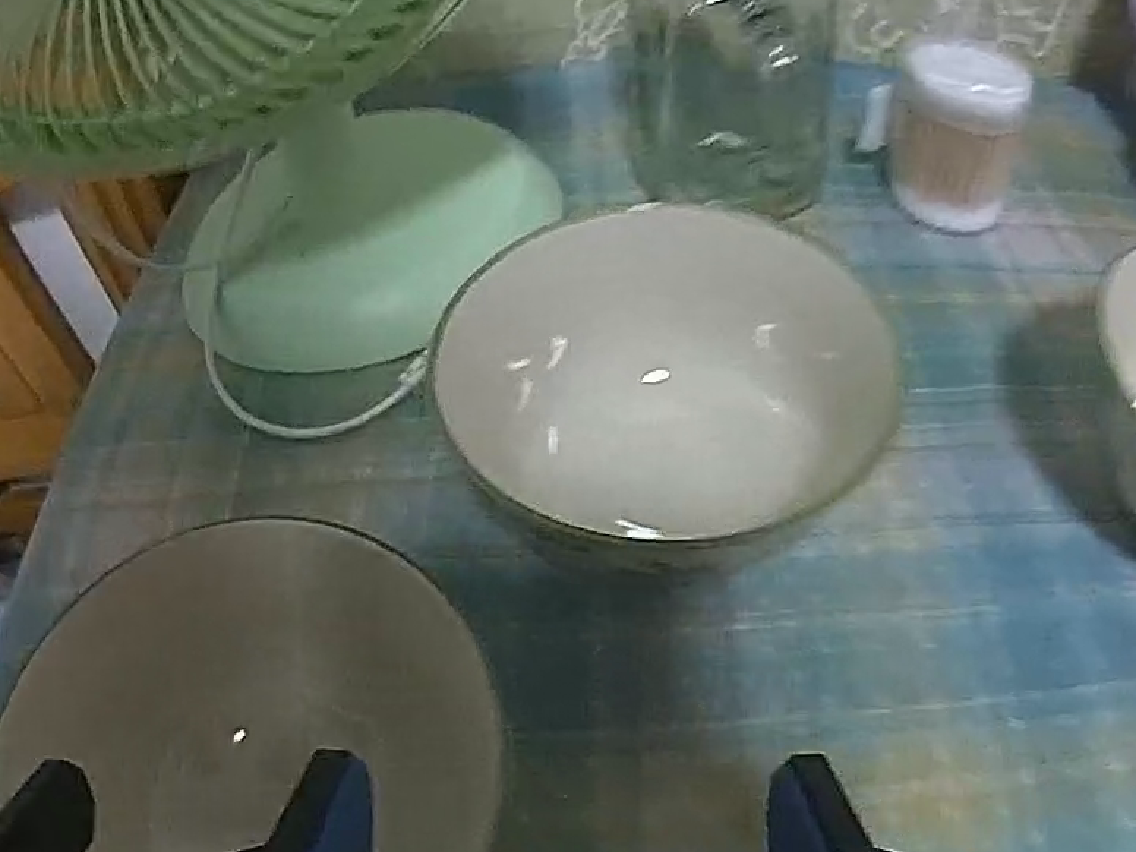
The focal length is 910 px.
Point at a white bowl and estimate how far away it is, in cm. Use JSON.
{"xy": [666, 384], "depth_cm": 27.9}
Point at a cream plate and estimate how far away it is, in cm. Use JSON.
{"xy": [236, 649], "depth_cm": 21.5}
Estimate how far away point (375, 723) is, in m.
0.21
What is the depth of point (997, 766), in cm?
23.0
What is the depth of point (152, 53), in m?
0.19
